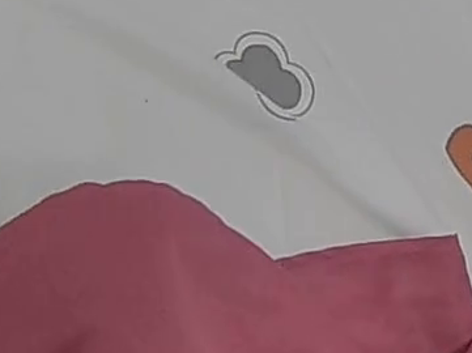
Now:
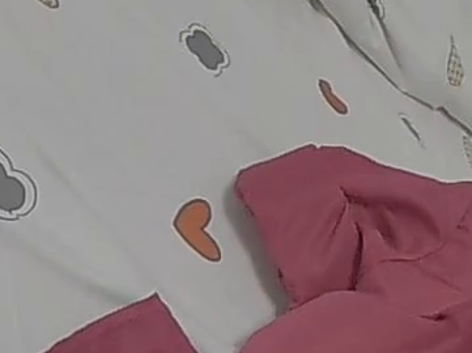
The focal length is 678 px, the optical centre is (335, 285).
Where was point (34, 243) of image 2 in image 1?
[309, 150]
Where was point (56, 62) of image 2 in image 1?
out of view
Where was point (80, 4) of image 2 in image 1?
out of view
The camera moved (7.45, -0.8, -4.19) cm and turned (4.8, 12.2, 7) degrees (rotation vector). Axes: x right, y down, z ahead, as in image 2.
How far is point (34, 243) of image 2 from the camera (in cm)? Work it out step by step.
Match in image 1: (309, 150)
Lens distortion: too large to triangulate
Estimated depth ≈ 33.1 cm
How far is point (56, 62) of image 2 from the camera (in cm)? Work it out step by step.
Match in image 1: out of view, so can't triangulate
Estimated depth ≈ 39.1 cm
